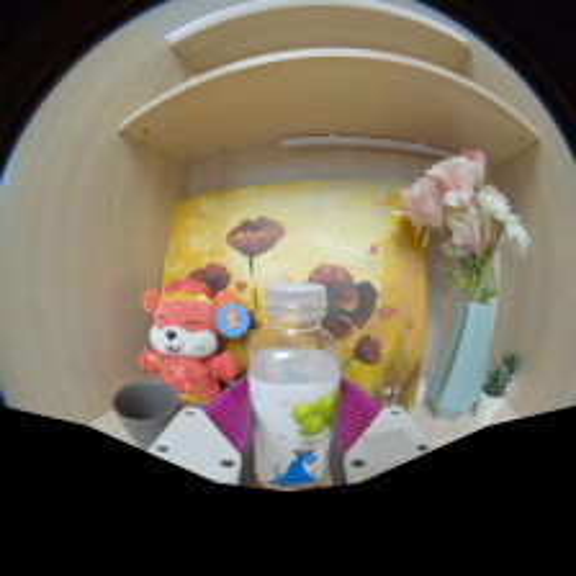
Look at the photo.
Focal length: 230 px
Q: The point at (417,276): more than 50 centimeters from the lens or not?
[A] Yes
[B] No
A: B
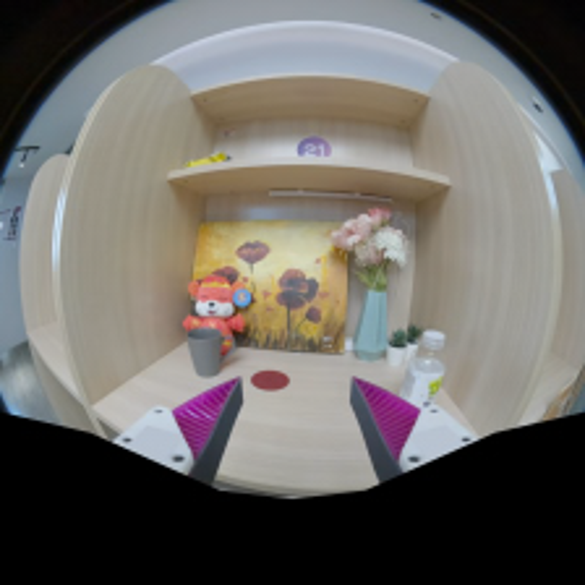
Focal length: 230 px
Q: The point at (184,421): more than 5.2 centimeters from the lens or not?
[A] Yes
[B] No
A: A
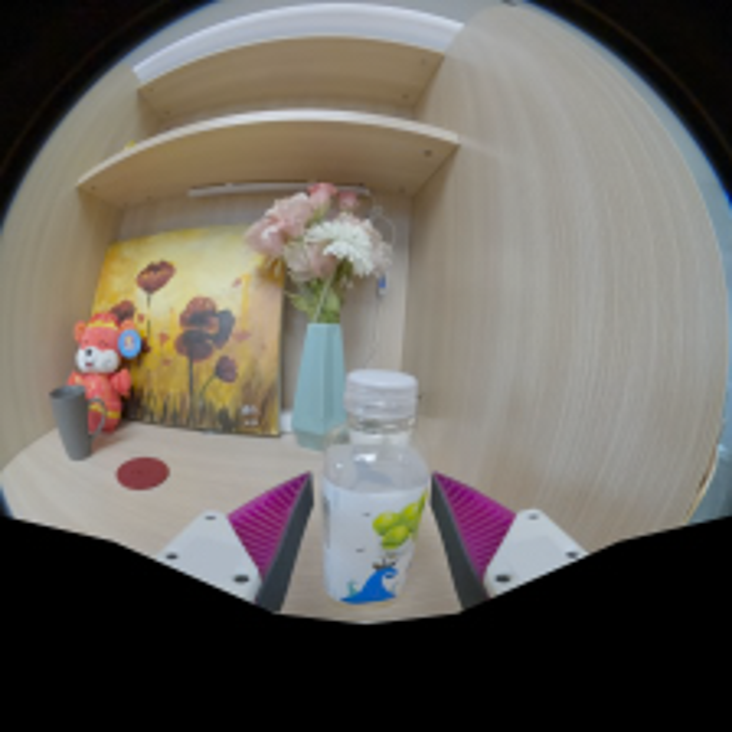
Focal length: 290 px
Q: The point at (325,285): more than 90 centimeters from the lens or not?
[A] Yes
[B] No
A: B
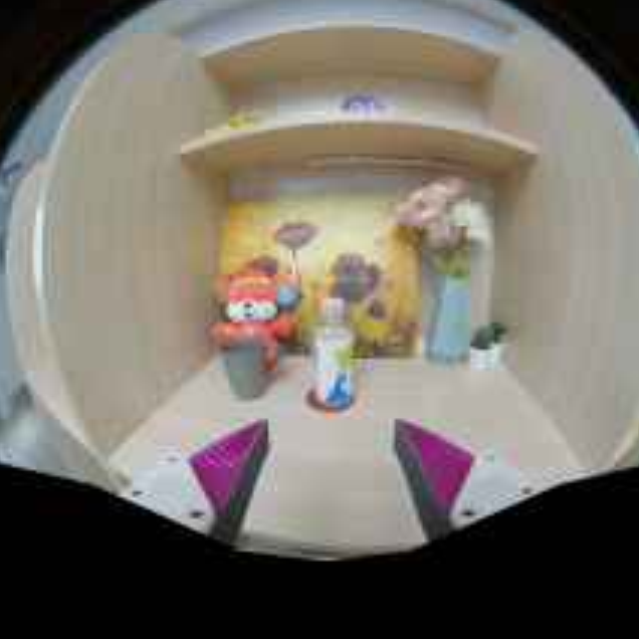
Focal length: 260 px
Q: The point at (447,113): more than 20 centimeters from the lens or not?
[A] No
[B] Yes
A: B
